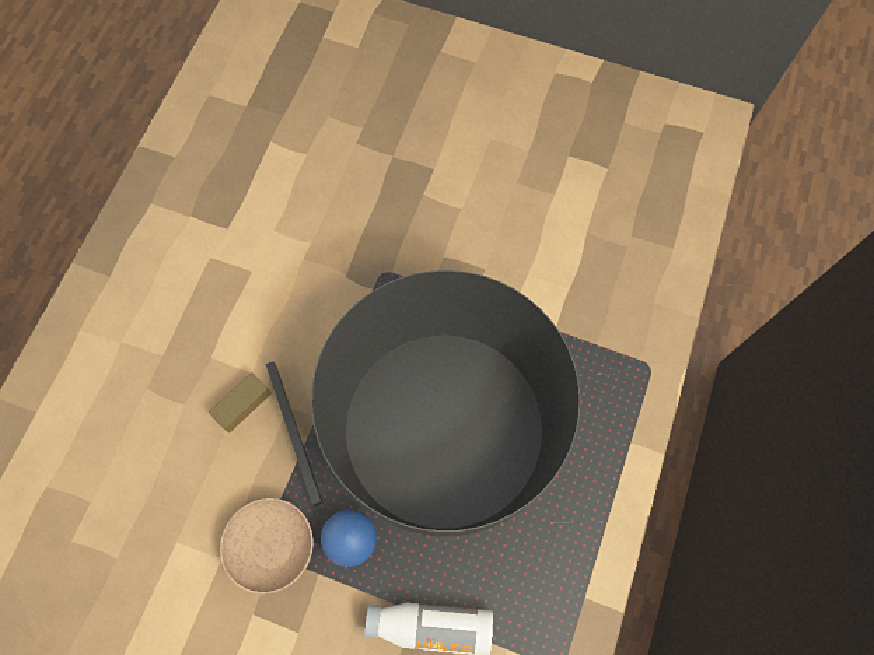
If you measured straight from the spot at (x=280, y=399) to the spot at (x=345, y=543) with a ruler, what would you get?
0.179 metres.

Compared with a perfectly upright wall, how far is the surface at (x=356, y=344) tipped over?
6°.

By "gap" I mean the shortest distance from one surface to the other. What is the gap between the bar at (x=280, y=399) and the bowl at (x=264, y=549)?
0.014 metres.

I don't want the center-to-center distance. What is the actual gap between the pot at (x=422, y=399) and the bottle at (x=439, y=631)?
0.069 metres.

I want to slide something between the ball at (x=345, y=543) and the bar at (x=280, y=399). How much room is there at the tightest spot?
0.022 metres.

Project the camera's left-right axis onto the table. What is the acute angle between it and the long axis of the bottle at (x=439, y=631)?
5°.

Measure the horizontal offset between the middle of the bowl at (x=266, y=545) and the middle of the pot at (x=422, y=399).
0.221 metres.

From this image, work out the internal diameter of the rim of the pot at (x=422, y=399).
0.247 metres.

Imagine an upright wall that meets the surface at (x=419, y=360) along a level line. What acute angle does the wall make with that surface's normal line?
0°.

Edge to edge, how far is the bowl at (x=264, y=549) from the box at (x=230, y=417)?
0.087 metres.

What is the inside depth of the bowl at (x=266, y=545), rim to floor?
0.026 metres.

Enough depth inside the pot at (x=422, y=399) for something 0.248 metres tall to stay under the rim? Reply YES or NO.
NO.

